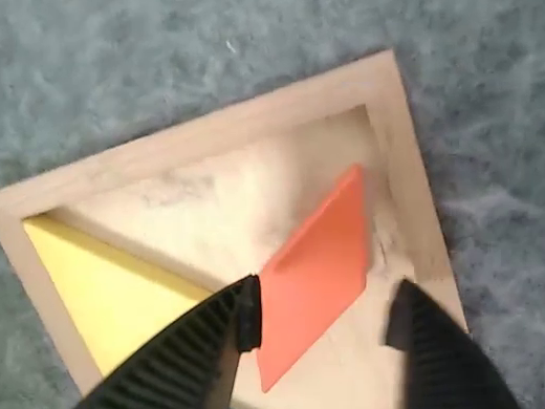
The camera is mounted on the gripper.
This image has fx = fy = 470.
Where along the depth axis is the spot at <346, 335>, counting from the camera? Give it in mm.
I'd estimate 145mm.

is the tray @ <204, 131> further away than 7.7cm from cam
yes

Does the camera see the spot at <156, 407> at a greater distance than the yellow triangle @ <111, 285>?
no

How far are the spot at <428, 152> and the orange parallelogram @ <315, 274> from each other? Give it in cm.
Roughly 4.6cm in a straight line.

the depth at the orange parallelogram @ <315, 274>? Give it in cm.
The orange parallelogram @ <315, 274> sits about 13.2cm away.

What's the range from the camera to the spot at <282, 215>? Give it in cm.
About 13.7cm from the camera.

